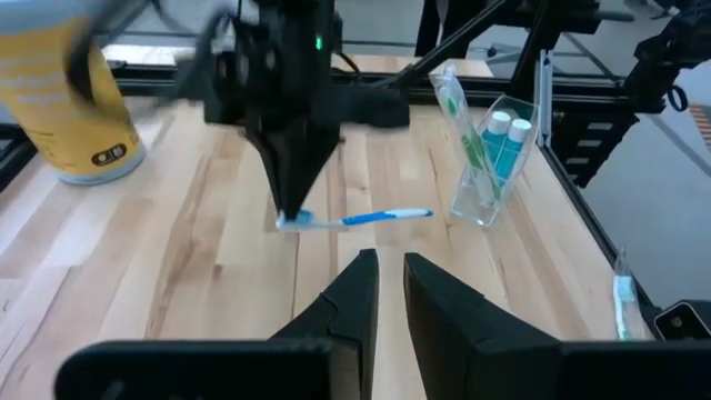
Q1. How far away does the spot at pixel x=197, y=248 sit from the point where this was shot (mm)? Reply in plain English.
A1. In this image, the depth of the spot at pixel x=197, y=248 is roughly 396 mm.

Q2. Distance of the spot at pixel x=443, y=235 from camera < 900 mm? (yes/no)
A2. yes

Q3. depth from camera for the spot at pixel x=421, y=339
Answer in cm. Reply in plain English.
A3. The spot at pixel x=421, y=339 sits 8.7 cm from the camera.

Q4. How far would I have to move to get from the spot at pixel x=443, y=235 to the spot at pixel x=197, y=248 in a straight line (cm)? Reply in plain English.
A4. From the spot at pixel x=443, y=235 to the spot at pixel x=197, y=248 it is 28.3 cm.

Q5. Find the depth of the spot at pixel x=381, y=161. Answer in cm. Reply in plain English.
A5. The camera sees the spot at pixel x=381, y=161 at a depth of 51.8 cm.

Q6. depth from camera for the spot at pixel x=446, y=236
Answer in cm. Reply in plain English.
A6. The distance from the camera to the spot at pixel x=446, y=236 is 43.2 cm.

